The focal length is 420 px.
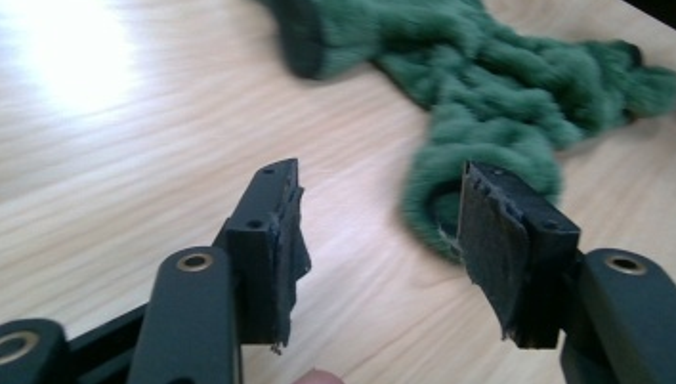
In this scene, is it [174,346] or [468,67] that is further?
[468,67]

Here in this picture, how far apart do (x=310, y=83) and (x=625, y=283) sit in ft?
0.562

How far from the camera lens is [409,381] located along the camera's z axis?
126 mm

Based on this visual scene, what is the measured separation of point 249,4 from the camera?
0.243 m

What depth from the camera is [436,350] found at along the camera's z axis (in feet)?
0.441

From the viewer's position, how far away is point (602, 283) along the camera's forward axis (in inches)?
2.47

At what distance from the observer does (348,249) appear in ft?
0.494

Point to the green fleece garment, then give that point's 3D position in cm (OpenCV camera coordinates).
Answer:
(468,81), at (7.0, -5.9, 22.1)

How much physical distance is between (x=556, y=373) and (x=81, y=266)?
15.6 centimetres

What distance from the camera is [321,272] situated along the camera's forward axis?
142 millimetres

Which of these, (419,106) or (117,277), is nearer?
(117,277)

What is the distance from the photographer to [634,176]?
234 mm

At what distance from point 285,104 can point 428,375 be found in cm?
12.9

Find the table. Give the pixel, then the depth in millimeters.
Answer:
(107, 178), 143 millimeters

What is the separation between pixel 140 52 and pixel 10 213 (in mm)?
95

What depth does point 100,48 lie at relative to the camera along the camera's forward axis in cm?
18.4

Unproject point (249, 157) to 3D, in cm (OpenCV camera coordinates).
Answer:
(-3.5, -1.4, 16.6)

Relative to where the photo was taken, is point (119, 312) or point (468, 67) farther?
point (468, 67)

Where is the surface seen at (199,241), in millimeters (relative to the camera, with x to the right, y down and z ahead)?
(-46, 16, 137)
